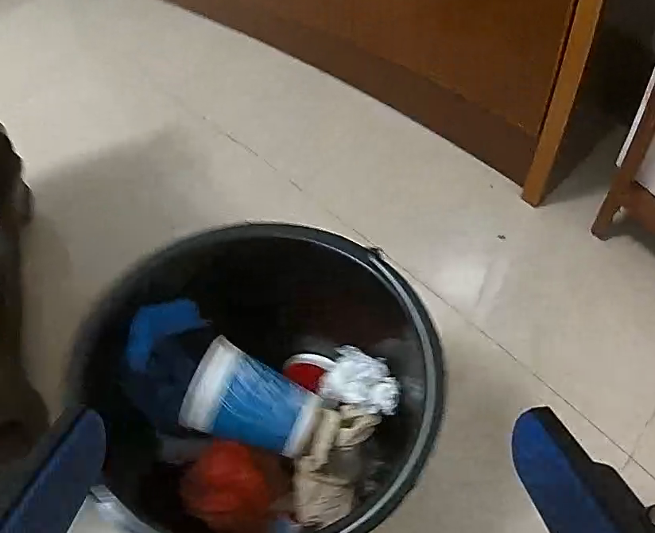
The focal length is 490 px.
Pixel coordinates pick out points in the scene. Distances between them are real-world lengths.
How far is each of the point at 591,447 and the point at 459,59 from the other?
57.0 cm

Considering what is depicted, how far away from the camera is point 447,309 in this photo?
0.60m

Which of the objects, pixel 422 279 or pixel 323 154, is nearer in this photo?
pixel 422 279

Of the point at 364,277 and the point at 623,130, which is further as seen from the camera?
the point at 623,130

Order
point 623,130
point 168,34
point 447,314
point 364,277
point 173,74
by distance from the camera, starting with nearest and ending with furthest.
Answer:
point 364,277
point 447,314
point 623,130
point 173,74
point 168,34

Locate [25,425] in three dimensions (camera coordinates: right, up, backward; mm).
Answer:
(-297, -157, -396)

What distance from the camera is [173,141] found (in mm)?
824

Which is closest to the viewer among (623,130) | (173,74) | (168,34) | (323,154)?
(323,154)

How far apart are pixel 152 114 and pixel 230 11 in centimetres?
39.8

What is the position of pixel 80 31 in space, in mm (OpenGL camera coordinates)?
(-741, 717, -1221)

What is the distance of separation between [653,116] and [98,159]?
0.88 m

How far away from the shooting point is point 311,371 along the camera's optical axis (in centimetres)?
42.7

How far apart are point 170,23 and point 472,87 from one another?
3.002ft

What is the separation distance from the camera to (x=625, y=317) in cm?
58.6

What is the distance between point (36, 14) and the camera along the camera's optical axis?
140.7 cm

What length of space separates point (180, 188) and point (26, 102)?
0.60m

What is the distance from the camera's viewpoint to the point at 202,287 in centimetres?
37.3

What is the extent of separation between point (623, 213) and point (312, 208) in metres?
0.52

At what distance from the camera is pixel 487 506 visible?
44.1 cm

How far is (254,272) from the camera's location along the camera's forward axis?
1.249 ft

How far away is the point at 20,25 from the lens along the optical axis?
1359 millimetres

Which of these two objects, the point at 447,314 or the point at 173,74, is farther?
the point at 173,74

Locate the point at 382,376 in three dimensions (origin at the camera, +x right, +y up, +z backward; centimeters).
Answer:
(4.1, -8.0, -34.8)
